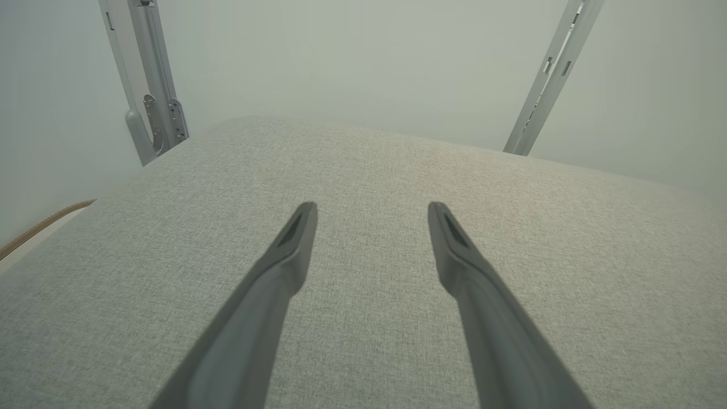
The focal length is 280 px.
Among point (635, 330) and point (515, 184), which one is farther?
point (515, 184)

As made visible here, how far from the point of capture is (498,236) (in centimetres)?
27.2

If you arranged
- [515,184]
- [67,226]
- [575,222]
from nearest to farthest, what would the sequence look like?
[67,226]
[575,222]
[515,184]

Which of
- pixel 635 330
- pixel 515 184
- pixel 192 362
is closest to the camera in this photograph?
pixel 192 362

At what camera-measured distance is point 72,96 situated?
512 millimetres

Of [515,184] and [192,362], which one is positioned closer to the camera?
[192,362]

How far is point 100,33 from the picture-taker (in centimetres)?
54.8

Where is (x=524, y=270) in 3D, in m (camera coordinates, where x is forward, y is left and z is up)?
(0.242, -0.142, -0.067)

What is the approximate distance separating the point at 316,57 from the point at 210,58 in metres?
0.286

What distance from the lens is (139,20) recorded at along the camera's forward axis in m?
0.667

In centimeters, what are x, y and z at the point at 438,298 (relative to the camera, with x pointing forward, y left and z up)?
(21.2, -5.8, -7.9)

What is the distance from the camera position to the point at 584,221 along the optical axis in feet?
1.025

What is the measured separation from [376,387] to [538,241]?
0.210m

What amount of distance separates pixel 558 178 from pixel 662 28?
0.560m

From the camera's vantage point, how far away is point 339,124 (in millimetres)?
482

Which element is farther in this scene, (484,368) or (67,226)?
(67,226)

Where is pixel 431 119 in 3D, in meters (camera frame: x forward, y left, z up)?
(0.764, -0.187, 0.209)

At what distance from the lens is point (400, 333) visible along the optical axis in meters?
0.189

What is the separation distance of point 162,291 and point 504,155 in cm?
48.2

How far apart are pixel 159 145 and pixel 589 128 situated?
1.271m

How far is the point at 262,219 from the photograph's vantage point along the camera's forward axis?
0.257m

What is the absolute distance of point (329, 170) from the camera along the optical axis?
33.5 cm

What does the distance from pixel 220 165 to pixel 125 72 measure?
56.1 centimetres
